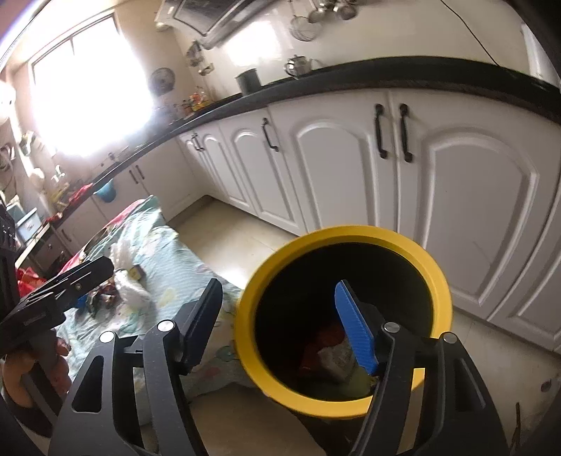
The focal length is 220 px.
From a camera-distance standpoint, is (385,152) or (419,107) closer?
(419,107)

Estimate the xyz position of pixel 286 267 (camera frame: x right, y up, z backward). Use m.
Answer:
(0.012, -0.057, -0.331)

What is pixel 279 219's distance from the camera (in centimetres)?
105.2

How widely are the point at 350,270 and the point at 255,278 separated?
0.534 feet

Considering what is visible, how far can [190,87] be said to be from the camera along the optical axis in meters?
1.757

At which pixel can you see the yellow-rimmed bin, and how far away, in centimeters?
(374, 269), 32.4 centimeters

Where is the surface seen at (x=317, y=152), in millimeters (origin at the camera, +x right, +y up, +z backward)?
(113, 226, -590)

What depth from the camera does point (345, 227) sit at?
332 mm

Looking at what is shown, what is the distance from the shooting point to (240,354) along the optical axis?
0.704 feet

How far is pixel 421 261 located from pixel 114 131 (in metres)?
2.397

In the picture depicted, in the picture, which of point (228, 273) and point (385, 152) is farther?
point (228, 273)

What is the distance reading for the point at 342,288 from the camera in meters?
0.108

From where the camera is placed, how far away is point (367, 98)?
0.367m

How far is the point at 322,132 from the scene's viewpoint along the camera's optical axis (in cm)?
52.6

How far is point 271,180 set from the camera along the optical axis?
0.874 m

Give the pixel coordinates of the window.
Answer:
(87, 88)

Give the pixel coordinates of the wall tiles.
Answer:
[252, 45]

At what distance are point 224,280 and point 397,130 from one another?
44.0cm

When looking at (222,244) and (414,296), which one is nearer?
(414,296)

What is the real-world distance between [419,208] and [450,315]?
0.344 metres
